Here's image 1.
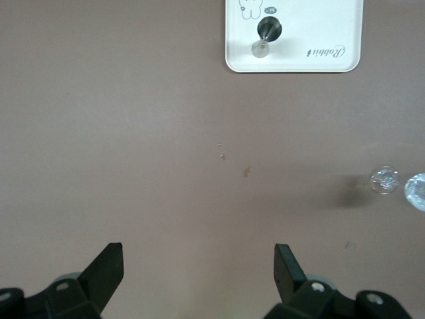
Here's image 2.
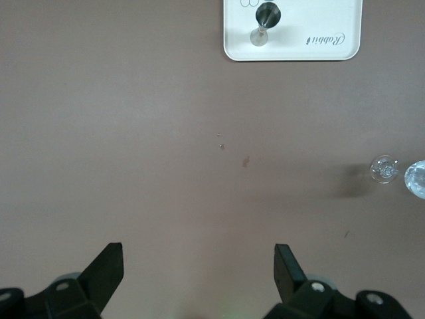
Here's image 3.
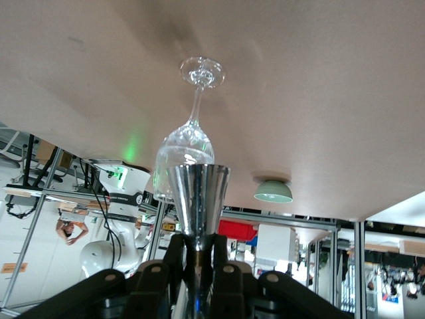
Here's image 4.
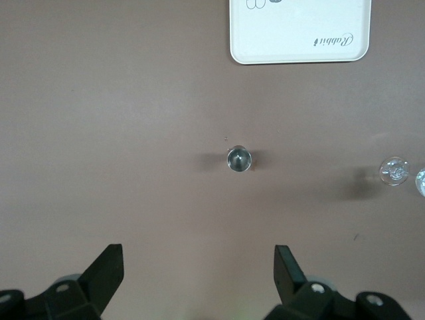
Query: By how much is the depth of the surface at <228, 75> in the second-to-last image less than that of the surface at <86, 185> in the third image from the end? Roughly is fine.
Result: 10 inches
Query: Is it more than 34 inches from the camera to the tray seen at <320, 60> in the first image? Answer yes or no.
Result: no
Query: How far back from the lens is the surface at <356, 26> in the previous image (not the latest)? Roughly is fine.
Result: 11 inches
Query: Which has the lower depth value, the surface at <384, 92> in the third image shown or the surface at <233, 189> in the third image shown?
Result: the surface at <384, 92> in the third image shown
